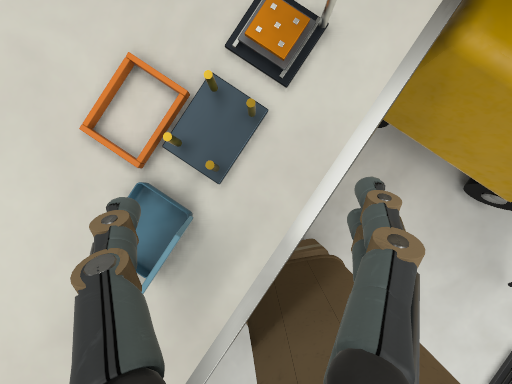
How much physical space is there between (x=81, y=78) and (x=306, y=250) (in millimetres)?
1003

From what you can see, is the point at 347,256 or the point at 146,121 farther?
the point at 347,256

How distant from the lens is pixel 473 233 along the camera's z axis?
1.27 meters

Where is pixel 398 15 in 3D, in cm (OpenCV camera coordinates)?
(28.2, -34.9, 43.4)

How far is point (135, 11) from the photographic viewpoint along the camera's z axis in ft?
1.45

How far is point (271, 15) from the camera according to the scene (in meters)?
0.41

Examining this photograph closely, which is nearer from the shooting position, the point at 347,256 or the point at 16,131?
the point at 16,131

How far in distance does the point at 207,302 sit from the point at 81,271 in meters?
0.43

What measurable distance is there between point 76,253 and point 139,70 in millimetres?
395

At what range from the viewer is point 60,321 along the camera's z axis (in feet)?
1.48

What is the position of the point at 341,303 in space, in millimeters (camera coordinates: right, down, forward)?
(258, 337, 663)

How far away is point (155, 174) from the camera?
44.6 cm

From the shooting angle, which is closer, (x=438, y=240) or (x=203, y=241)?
(x=203, y=241)

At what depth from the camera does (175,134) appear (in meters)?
0.44

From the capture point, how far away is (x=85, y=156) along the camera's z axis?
1.469 ft

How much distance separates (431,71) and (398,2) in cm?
37.8

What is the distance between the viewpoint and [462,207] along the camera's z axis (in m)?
1.27

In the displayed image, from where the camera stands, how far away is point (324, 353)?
1.627 ft

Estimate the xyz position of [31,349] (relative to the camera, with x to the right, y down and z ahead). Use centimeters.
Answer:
(-46.4, 32.6, 45.4)

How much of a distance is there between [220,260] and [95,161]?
0.33 m

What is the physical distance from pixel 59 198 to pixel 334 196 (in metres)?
1.20
